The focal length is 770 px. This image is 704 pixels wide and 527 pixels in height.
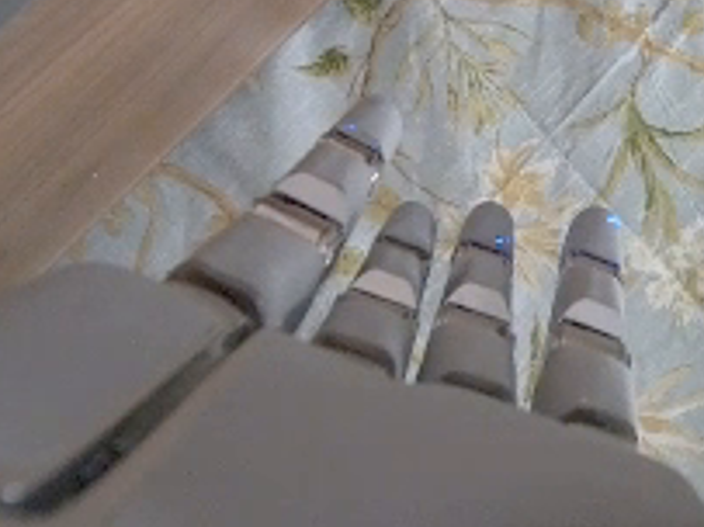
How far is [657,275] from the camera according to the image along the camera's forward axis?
0.540m

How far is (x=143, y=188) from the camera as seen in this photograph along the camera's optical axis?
0.567 m

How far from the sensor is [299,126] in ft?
1.845

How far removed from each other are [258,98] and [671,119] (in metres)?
0.295

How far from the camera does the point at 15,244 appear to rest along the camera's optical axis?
48.4 centimetres

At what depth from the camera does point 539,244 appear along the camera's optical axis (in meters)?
0.550

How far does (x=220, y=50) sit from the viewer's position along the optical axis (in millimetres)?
476

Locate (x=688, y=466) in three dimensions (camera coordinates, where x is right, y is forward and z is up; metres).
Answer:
(0.255, 0.551, -0.144)

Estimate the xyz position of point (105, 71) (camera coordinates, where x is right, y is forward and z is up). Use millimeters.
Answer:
(-109, 396, 85)

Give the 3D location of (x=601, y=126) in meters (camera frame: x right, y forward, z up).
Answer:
(0.183, 0.535, 0.092)

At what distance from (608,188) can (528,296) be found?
9.4 centimetres

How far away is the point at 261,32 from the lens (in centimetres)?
49.8

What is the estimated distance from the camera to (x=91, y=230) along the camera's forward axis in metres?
0.564

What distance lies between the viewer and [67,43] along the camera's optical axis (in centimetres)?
35.1
